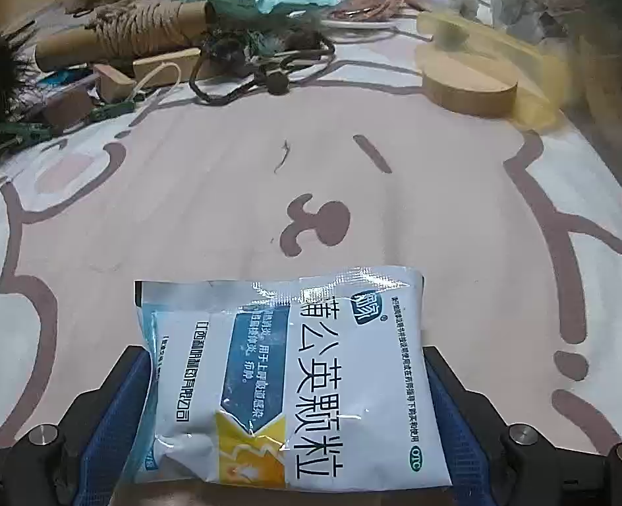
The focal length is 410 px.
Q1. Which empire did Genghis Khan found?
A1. The Mongol Empire

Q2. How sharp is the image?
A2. Somewhat soft and grainy

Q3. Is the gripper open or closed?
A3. Open, with its jaws wide apart

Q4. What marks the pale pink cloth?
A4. It has a cartoon animal face drawn in thick brownish-mauve lines.

Q5. The surface at (306,205) and the medicine sachet seen at (290,379): which is further from the camera?
A5. surface at (306,205)

Q6. How far back from the surface at (455,354) is the surface at (529,165) along the optical axis, in cm? A rough figure will do. Leave out the unit.
A6. 7

Q7. Depth of the surface at (186,351) from the viewer, in cm? A rough figure will do. Leave out the unit.
A7. 11

